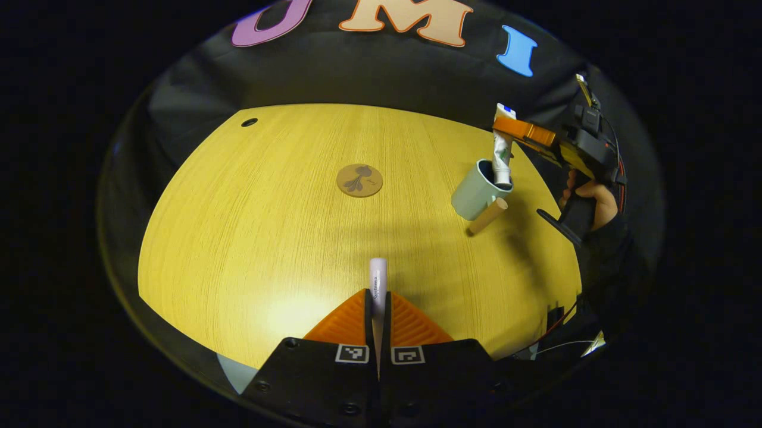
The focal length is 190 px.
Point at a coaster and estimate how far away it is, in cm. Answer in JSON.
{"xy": [359, 180], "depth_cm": 33.9}
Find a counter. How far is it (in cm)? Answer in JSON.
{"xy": [250, 238], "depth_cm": 24.4}
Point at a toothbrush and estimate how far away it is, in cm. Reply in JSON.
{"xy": [378, 277], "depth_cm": 14.3}
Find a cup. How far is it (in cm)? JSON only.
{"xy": [479, 190], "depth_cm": 28.3}
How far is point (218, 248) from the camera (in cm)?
22.1
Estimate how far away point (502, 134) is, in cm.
22.0
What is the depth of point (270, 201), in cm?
28.5
